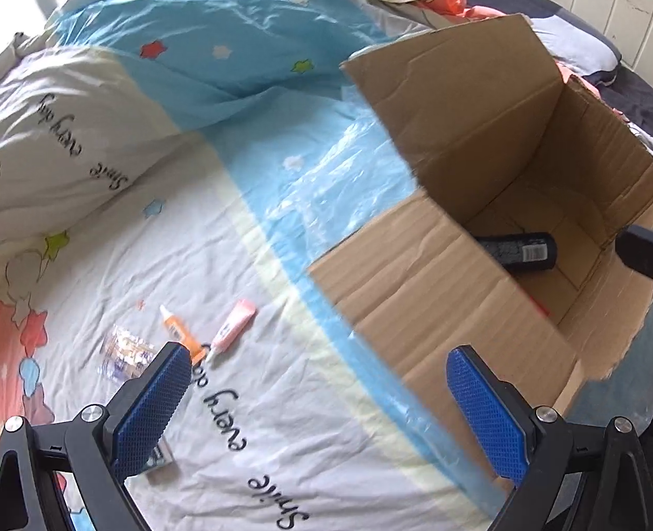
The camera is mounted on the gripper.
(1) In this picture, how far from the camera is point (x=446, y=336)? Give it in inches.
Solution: 5.2
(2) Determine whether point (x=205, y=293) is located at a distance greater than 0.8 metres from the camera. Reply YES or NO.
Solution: NO.
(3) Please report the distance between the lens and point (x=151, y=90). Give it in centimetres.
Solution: 32.6
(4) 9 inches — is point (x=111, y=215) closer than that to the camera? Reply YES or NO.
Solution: NO.
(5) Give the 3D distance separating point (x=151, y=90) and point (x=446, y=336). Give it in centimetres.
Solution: 42.9
